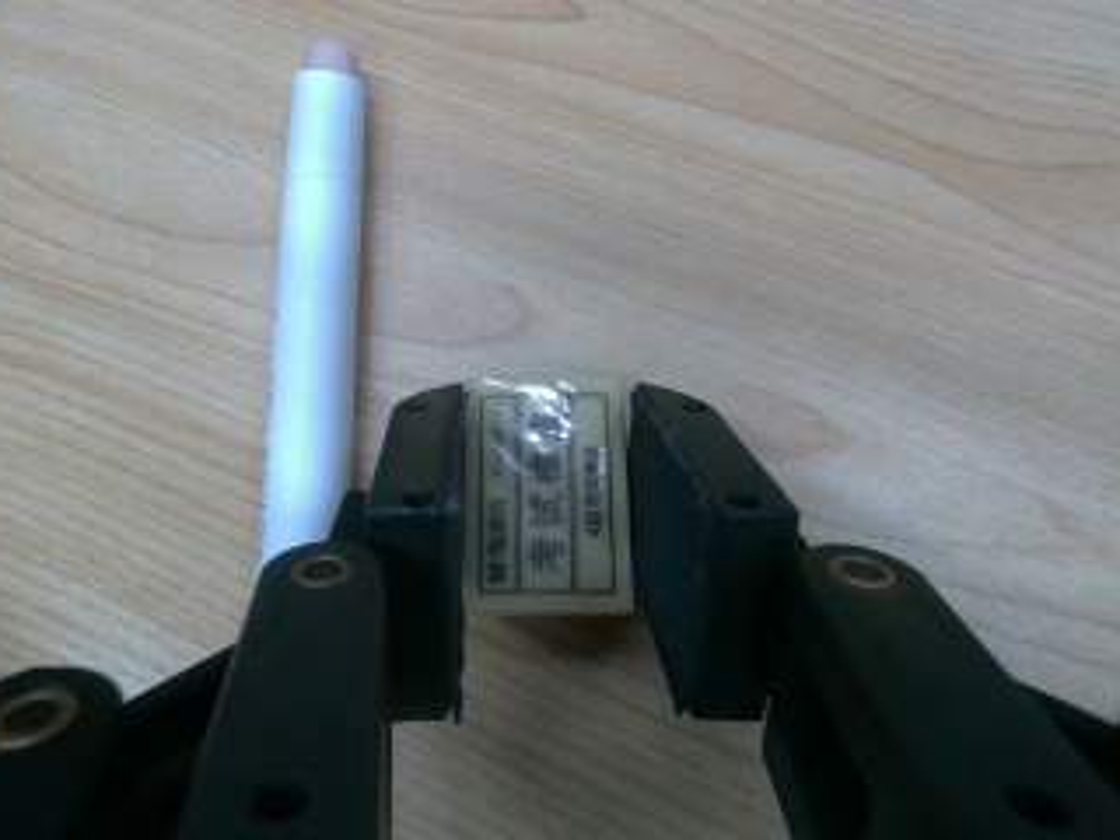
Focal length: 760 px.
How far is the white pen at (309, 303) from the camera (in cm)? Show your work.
Actual size ~ 1.3 cm
Edge pixels: (273, 301), (357, 306)
Size in pixels = sqrt((357 - 273)**2 + (306 - 301)**2) = 84 px
Distance from the camera = focal length * actual size / size in pixels = 760 * 1.3 / 84 = 11.8 cm
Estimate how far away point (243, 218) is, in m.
0.133
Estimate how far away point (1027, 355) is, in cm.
11.6
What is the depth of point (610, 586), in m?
0.091
